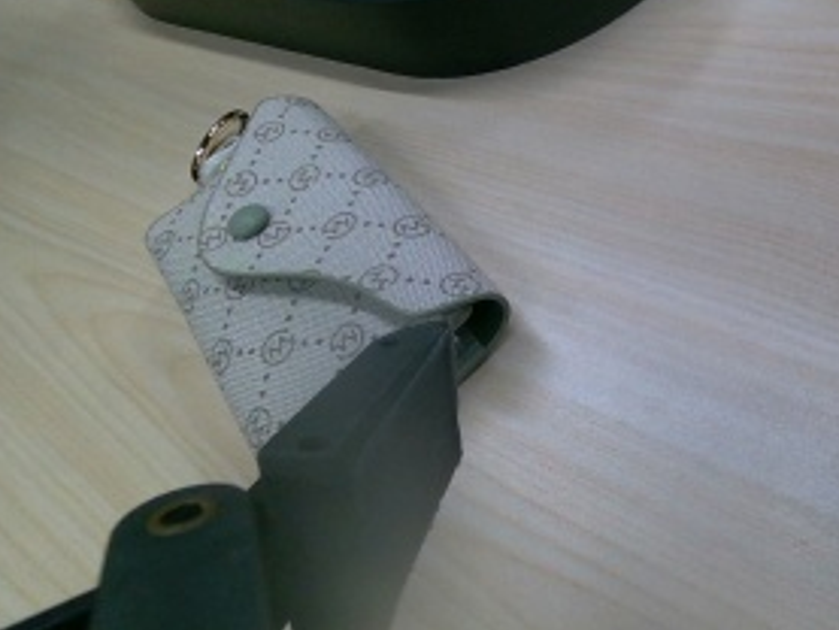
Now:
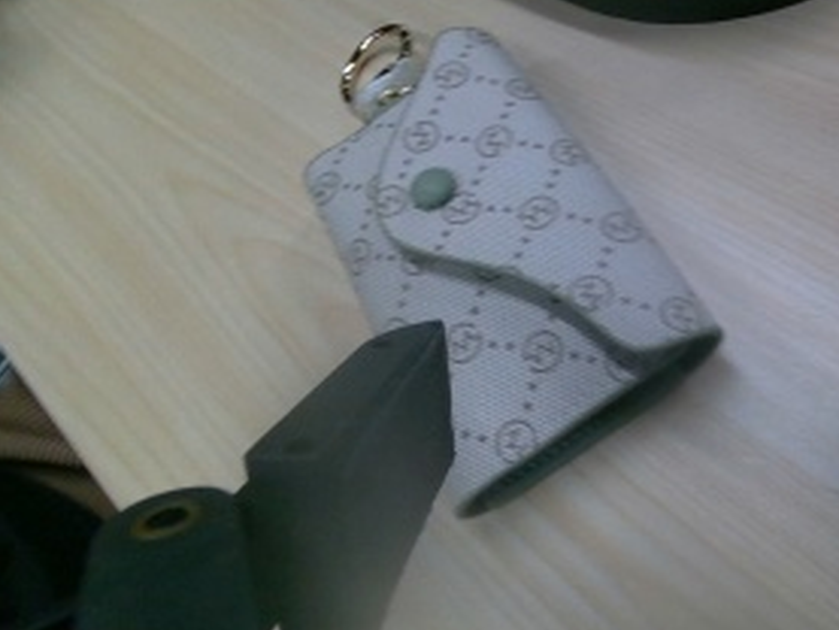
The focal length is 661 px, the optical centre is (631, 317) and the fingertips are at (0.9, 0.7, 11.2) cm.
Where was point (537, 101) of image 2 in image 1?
[345, 143]
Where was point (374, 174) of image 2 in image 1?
[201, 221]
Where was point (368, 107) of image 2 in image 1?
[209, 178]
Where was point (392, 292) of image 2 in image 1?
[217, 318]
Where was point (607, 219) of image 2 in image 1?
[399, 222]
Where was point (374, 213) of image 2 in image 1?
[201, 254]
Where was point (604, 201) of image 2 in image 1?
[398, 209]
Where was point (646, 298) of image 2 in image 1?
[428, 276]
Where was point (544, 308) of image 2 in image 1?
[348, 304]
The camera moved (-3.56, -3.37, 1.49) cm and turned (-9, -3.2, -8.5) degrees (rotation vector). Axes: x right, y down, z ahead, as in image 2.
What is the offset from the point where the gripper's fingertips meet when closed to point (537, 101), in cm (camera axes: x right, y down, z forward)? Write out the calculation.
Same point in image 1: (345, 143)
Lens distortion: small
With the camera's turn undone = (345, 143) rotated by (9, 3.2, 8.5) degrees = (410, -9)
Disparity in x = 410 - 537 = -127 px
Pixels from centre = 410 - 631 = -221 px
Depth = (focal length × move right - pixels from centre × move ahead) / disparity = (661 × (-3.56) - (-221) × 1.49) / (-127) = (-2353.16 - (-329.29)) / (-127) = -2023.87 / (-127) = 15.9 cm
Right of the camera = (x - centre x) × depth / focal length = (537 - 631) × 15.9 / 661 = -2.3 cm
Down from the camera = (y - centre y) × depth / focal length = (101 - 317) × 15.9 / 661 = -5.2 cm
Offset = (right, down, depth) - fingertips = (-2.3, -5.2, 15.9) - (0.9, 0.7, 11.2) = (-3.2, -5.9, 4.7) cm
Is that point where the fingertips would close? no
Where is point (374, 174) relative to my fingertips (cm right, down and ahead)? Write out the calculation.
Same point in image 1: (201, 221)
Lens distortion: small
With the camera's turn undone = (201, 221) rotated by (9, 3.2, 8.5) degrees = (261, 56)
Disparity in y = 56 - 174 = -118 px
Pixels from centre = 56 - 317 = -261 px
Depth = (focal length × move down - pixels from centre × move ahead) / disparity = (661 × (-3.37) - (-261) × 1.49) / (-118) = (-2227.57 - (-388.89)) / (-118) = -1838.68 / (-118) = 15.6 cm
Right of the camera = (x - centre x) × depth / focal length = (374 - 631) × 15.6 / 661 = -6.1 cm
Down from the camera = (y - centre y) × depth / focal length = (174 - 317) × 15.6 / 661 = -3.4 cm
Offset = (right, down, depth) - fingertips = (-6.1, -3.4, 15.6) - (0.9, 0.7, 11.2) = (-7.0, -4.1, 4.4) cm
Is that point where the fingertips would close? no
